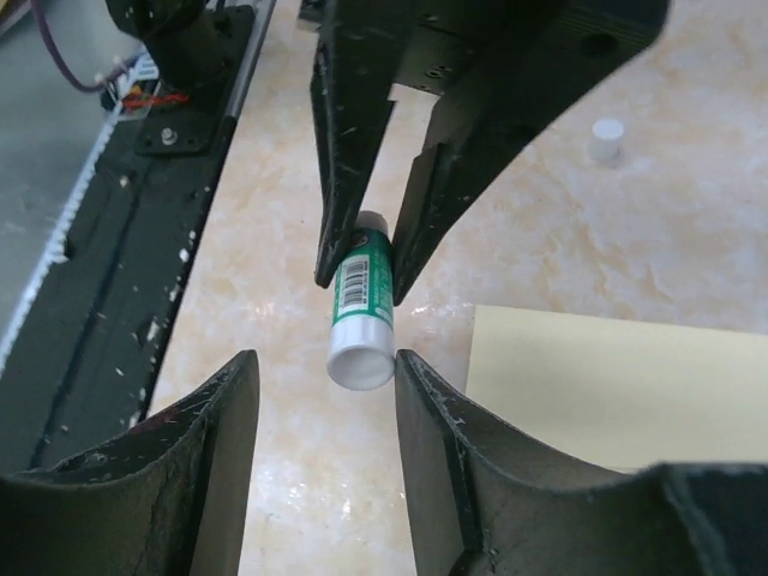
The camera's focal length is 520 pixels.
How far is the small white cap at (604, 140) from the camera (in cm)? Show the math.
True size ≈ 2.9 cm
Edge pixels: (600, 161), (610, 117)
Size in pixels = √((610 − 600)² + (161 − 117)²) = 45 px
Depth = focal length × true size / size in pixels = 520 × 2.9 / 45 = 33.5 cm
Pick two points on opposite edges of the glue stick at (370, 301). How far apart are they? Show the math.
True size ≈ 1.8 cm
Edge pixels: (335, 301), (391, 301)
Size in pixels = 391 − 335 = 56 px
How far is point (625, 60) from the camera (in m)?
0.109
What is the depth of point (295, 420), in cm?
31.0
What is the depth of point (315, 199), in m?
0.391
